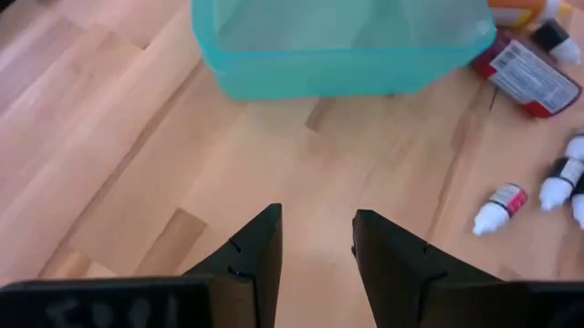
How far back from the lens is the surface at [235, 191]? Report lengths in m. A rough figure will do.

About 0.20 metres.

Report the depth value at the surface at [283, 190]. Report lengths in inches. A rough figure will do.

About 8 inches.

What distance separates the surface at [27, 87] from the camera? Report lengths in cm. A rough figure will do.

About 20 centimetres.

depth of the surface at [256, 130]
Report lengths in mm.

About 217 millimetres.

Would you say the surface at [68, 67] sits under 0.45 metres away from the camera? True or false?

True.

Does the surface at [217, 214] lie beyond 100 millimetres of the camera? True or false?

True.

